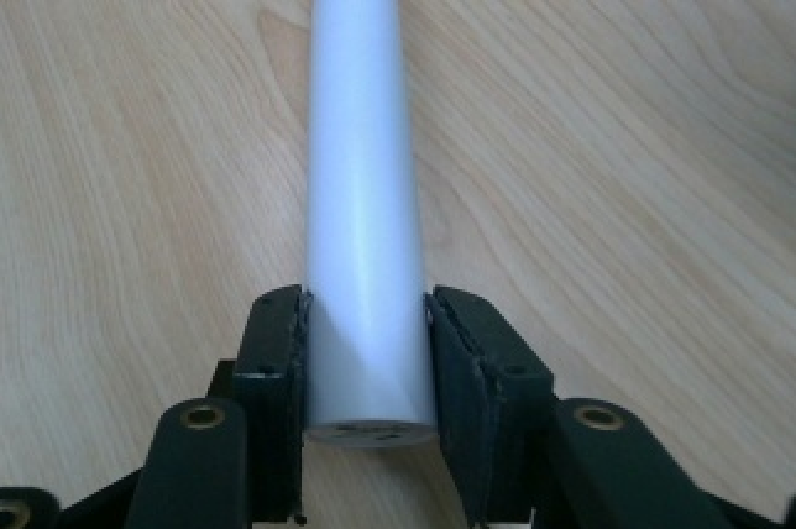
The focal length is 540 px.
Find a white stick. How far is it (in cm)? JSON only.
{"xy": [369, 384], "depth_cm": 8.5}
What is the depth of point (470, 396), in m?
0.08
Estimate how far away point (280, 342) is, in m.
0.08
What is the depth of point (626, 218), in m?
0.13
